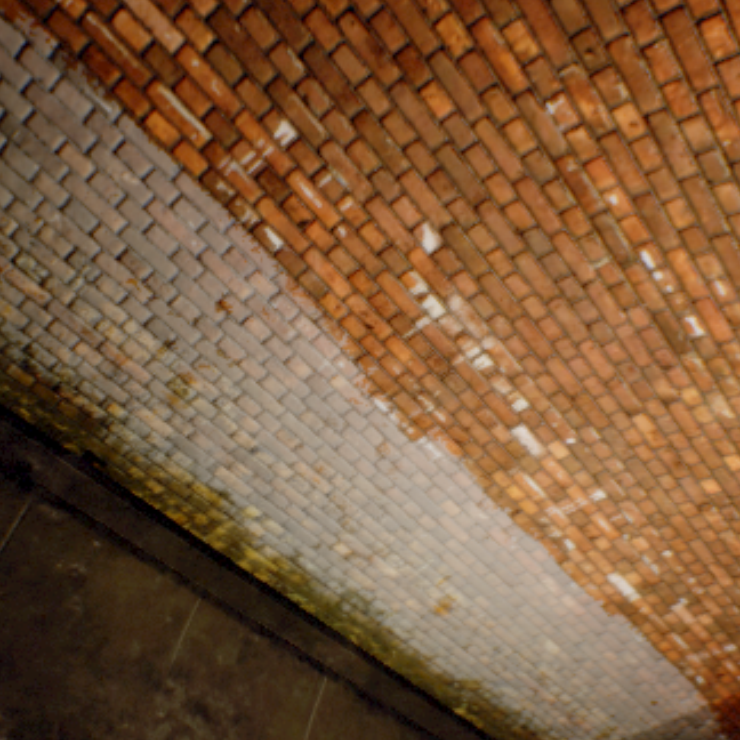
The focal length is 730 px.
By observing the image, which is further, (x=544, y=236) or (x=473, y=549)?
(x=473, y=549)

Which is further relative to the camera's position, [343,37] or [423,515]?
[423,515]

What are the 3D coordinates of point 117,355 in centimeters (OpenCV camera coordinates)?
(-130, -6, 371)

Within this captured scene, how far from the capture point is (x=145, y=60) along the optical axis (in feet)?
9.80

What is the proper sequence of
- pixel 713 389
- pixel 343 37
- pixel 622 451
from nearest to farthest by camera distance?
pixel 343 37 → pixel 713 389 → pixel 622 451

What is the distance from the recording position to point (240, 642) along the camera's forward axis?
4.63m

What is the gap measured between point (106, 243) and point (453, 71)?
65.4 inches

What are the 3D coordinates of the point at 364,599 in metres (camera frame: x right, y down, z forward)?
(-0.04, 1.63, 4.95)

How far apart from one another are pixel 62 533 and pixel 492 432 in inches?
98.7

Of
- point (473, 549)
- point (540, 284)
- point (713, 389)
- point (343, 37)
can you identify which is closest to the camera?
point (343, 37)

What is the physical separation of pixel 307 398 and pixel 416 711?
3.17 meters

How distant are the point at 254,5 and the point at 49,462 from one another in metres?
2.50

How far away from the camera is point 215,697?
172 inches

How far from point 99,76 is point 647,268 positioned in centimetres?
244

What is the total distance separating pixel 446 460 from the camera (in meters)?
4.29

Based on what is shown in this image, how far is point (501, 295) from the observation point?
3653mm

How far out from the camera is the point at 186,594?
443cm

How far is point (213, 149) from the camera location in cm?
319

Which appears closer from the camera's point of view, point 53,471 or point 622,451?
point 53,471

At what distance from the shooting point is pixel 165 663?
4189mm

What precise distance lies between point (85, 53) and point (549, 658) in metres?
4.99

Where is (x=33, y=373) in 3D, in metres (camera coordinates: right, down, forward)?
(-1.76, 0.03, 3.72)

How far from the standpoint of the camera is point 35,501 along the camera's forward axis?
153 inches
